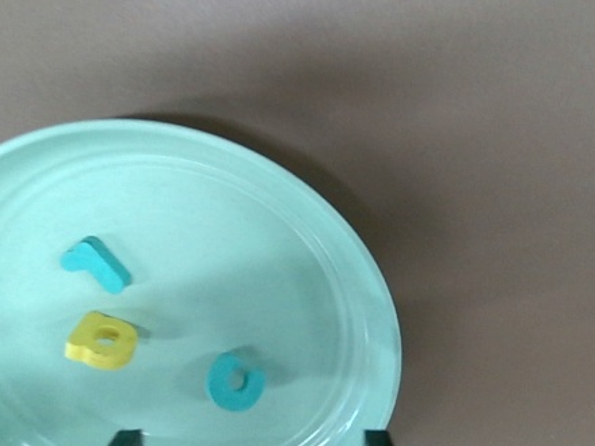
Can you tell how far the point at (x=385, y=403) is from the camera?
Around 20.9 cm.
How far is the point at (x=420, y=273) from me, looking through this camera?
Around 21.5 cm.
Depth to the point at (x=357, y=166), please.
Around 20.0 cm.
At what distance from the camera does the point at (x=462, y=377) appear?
Around 23.4 cm.
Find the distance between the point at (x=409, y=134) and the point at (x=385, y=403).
Around 10.6 cm.
